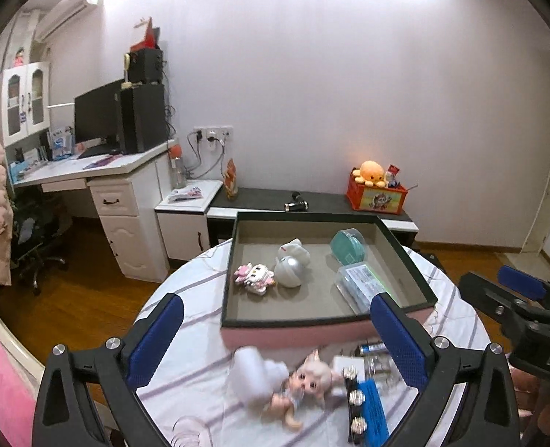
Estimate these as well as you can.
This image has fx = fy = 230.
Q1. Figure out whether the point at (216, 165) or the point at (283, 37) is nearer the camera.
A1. the point at (283, 37)

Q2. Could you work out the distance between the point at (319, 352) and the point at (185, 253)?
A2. about 1.187m

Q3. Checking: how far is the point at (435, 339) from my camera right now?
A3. about 0.062m

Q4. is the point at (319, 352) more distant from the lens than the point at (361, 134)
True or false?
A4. false

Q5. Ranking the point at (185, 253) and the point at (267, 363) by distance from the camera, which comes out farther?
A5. the point at (185, 253)

